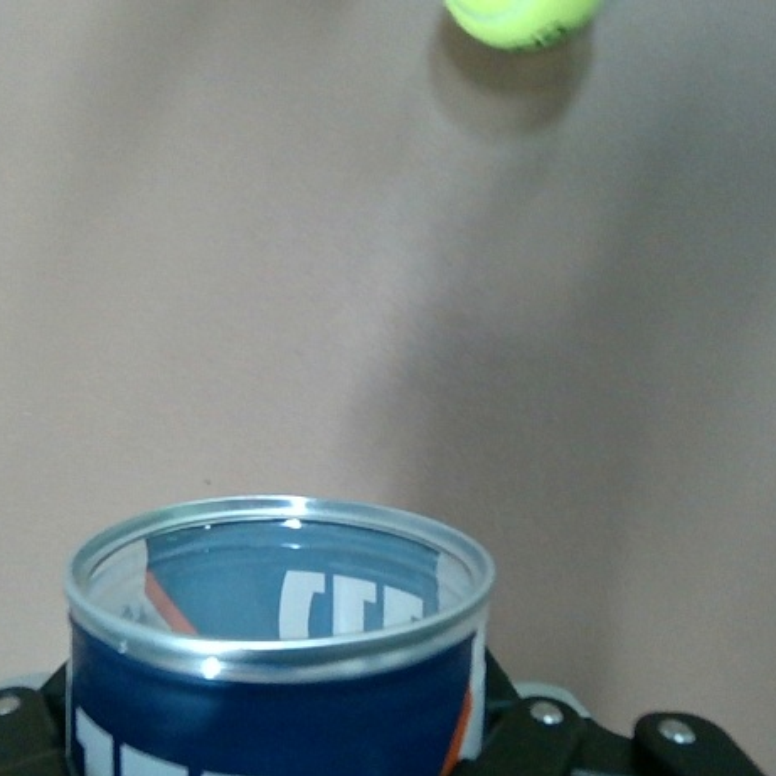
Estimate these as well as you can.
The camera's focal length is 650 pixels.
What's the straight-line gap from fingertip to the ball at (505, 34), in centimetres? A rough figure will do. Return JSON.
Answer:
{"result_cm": 24}
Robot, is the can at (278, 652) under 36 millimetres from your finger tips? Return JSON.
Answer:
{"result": false}
